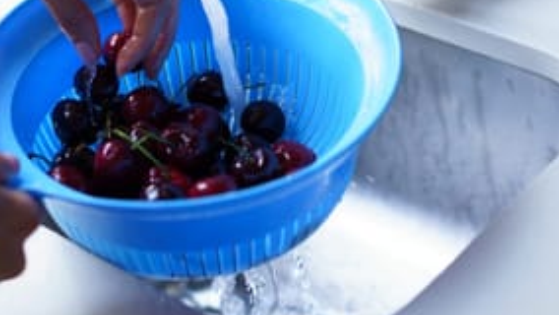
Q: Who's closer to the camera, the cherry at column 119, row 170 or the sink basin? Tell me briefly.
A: The cherry, it seems.
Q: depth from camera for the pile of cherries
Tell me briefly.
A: Roughly 1083 mm from the viewpoint.
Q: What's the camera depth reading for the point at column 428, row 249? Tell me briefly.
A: 1224 mm.
